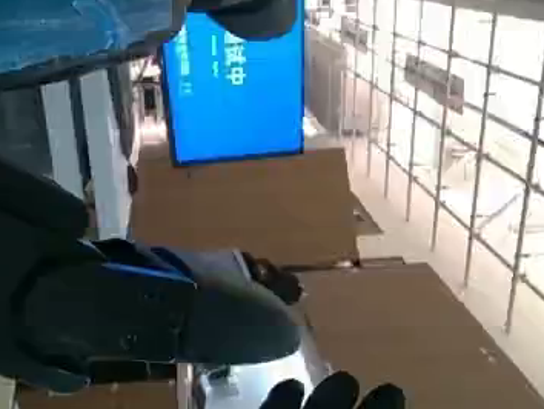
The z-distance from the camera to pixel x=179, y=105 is 147.9 centimeters.
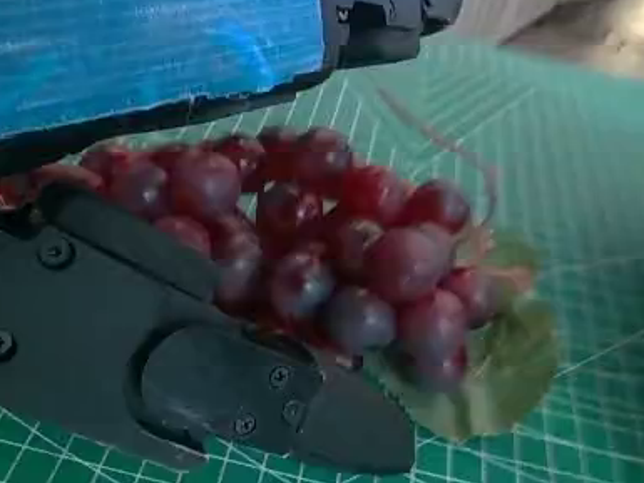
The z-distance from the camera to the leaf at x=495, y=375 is 18.8 centimeters.
